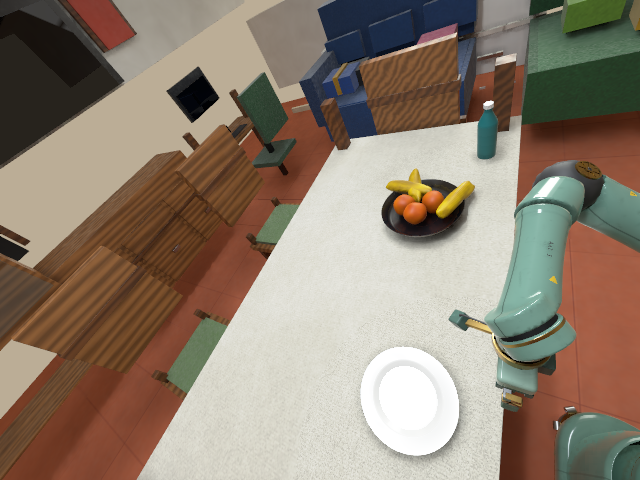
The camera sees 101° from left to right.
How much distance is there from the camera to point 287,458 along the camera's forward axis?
0.77 m

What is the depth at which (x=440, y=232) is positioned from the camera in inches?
40.61

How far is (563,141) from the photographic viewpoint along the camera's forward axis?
2.07 m

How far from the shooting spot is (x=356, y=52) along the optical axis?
8.638 ft

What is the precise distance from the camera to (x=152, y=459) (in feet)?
3.04

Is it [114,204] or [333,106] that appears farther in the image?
[114,204]

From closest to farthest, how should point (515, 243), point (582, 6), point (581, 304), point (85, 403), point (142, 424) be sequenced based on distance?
point (515, 243) → point (581, 304) → point (582, 6) → point (142, 424) → point (85, 403)

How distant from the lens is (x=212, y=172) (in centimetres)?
168.6

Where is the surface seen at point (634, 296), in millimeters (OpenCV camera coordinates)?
(1572, 282, 1325)

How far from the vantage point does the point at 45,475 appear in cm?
206.4

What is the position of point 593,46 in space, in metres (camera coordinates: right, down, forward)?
(1.661, -1.175, 1.609)

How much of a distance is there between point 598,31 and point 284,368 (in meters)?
2.70

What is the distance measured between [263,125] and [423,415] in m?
2.38

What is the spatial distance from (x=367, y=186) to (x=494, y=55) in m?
2.14

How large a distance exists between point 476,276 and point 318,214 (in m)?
0.78

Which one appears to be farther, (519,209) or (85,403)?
(85,403)

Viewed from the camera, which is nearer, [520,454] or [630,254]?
[520,454]

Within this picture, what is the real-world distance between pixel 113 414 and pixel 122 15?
352.5 cm

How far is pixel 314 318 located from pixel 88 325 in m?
1.07

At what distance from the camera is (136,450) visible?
6.193 feet

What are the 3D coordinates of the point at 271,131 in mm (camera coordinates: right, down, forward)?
(-452, -1011, 2471)

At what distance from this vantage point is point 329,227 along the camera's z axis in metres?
1.30

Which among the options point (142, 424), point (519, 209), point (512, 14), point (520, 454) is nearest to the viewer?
point (519, 209)
